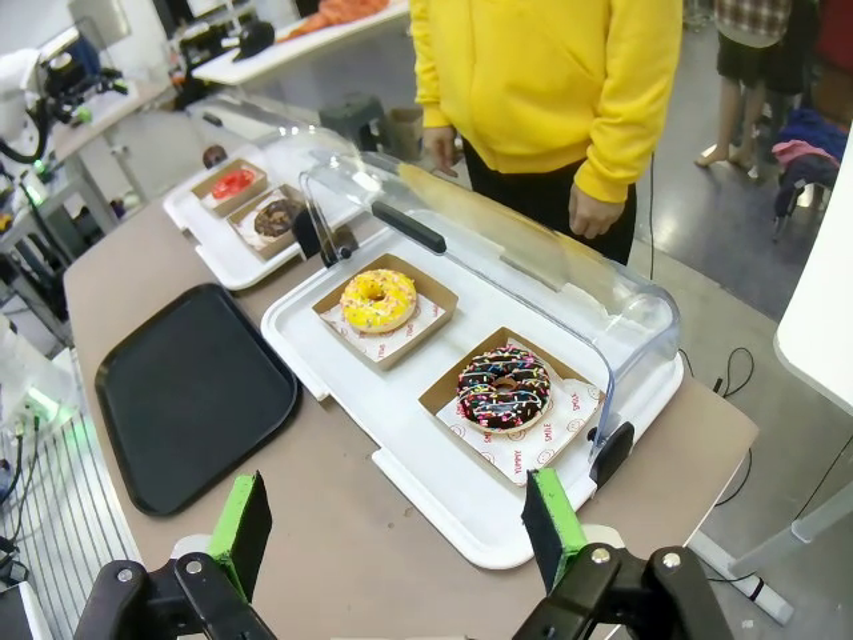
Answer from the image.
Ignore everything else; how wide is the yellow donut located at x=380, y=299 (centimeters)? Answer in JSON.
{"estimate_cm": 9.1}

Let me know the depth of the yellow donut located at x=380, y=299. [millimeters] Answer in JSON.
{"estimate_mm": 585}

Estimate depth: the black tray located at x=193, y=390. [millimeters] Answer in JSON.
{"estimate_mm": 598}

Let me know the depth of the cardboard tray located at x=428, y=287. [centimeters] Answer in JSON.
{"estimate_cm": 59.7}

